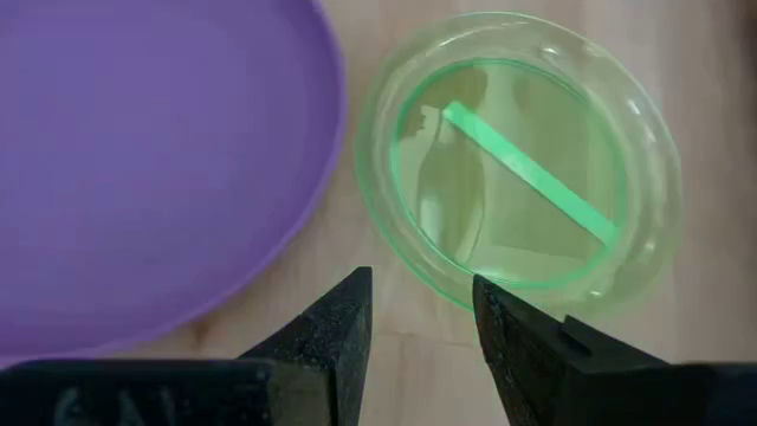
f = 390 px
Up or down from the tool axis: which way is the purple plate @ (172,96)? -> Up
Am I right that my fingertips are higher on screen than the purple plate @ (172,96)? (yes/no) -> No
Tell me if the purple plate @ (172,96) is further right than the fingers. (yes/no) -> No
